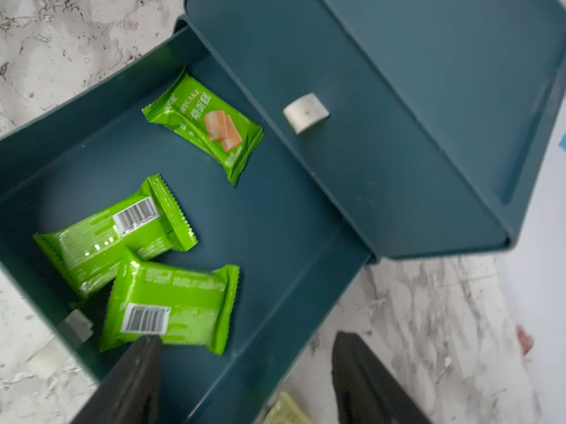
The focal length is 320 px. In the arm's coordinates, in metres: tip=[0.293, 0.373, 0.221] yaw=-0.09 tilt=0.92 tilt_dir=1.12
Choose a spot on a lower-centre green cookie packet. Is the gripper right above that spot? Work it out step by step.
Lower-centre green cookie packet: pixel (169, 302)
Going straight down, the gripper lands at: (159, 332)
Error right in the image ≈ 0.004 m
Error up in the image ≈ 0.015 m
Image right, in the arm's axes = (cos(yaw), sin(yaw)) = (cos(-0.09), sin(-0.09)) = (0.996, -0.090)
Image up, in the arm's axes = (-sin(yaw), cos(yaw)) = (0.090, 0.996)
Move = error right · image right + error up · image up = 0.004 · (0.996, -0.090) + 0.015 · (0.090, 0.996) = (0.005, 0.015) m
Goal = tip + move = (0.293, 0.373) + (0.005, 0.015) = (0.298, 0.388) m
Length of the move = √(0.005² + 0.015²) = 0.016 m
Lined up (within 0.02 m)? 0.016 < 0.02, so yes
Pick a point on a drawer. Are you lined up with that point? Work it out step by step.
Drawer: pixel (84, 166)
Going straight down, the gripper lands at: (159, 332)
Error right in the image ≈ -0.056 m
Error up in the image ≈ 0.094 m
Image right, in the arm's axes = (cos(yaw), sin(yaw)) = (cos(-0.09), sin(-0.09)) = (0.996, -0.090)
Image up, in the arm's axes = (-sin(yaw), cos(yaw)) = (0.090, 0.996)
Move = error right · image right + error up · image up = -0.056 · (0.996, -0.090) + 0.094 · (0.090, 0.996) = (-0.047, 0.099) m
Goal = tip + move = (0.293, 0.373) + (-0.047, 0.099) = (0.246, 0.472) m
Length of the move = √((-0.047)² + 0.099²) = 0.110 m
Lined up (within 0.02 m)? 0.110 ≥ 0.02, so no
